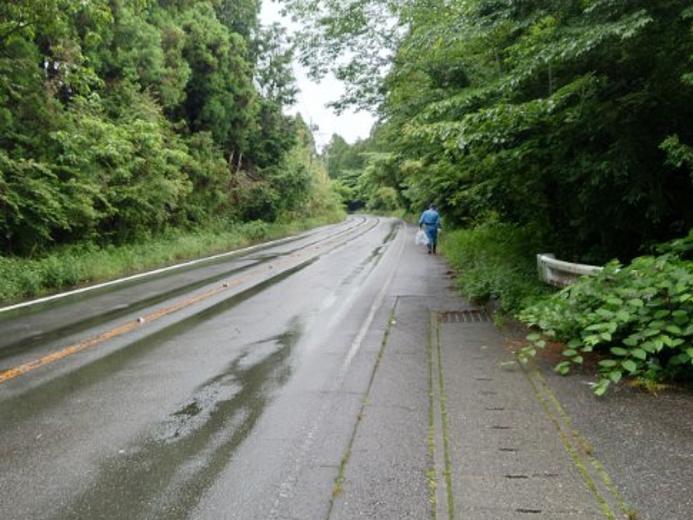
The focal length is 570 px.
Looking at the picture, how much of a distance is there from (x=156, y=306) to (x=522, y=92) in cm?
688

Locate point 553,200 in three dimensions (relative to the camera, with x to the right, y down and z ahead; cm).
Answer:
(344, -97, 1038)

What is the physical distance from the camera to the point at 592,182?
7.66 metres

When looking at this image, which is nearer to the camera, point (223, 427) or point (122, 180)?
point (223, 427)

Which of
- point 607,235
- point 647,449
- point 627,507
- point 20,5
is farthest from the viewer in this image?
point 20,5

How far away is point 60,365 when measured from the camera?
5.96 metres

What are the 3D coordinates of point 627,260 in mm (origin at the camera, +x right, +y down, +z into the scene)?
(4009, 47, 8935)

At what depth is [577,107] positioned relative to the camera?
7.71 meters

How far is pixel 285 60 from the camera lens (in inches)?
1465

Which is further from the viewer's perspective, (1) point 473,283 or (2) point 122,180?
(2) point 122,180

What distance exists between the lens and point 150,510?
3002mm

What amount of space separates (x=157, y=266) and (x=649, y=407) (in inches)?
619

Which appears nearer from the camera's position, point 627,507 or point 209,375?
point 627,507

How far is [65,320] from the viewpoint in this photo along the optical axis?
8.66 m

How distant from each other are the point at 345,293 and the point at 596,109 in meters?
5.60

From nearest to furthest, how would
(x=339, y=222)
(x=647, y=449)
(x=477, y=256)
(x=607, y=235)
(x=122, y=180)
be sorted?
1. (x=647, y=449)
2. (x=607, y=235)
3. (x=477, y=256)
4. (x=122, y=180)
5. (x=339, y=222)

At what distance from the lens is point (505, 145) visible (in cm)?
949

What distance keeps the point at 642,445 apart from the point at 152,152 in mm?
18987

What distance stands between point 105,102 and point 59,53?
3.35 meters

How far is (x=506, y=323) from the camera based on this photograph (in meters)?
8.21

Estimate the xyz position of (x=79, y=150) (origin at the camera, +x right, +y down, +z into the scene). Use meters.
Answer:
(-8.02, -3.28, 16.36)

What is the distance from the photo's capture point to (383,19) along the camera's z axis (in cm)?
1710

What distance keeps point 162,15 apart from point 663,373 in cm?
2673
